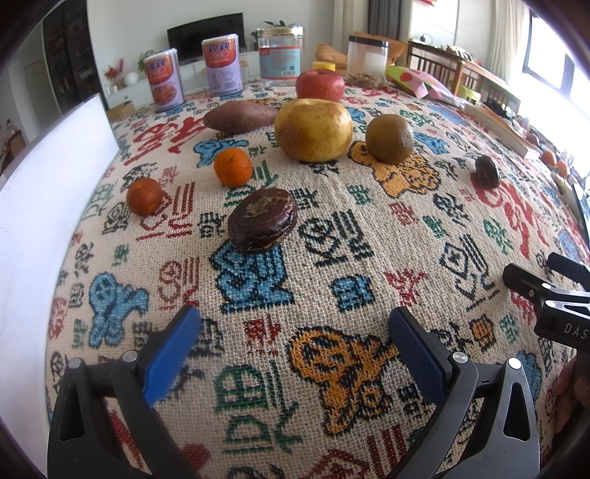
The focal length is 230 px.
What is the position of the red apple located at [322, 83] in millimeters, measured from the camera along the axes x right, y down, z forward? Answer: (39, -200, 232)
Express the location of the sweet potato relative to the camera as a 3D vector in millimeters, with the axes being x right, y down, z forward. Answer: (-53, -133, 205)
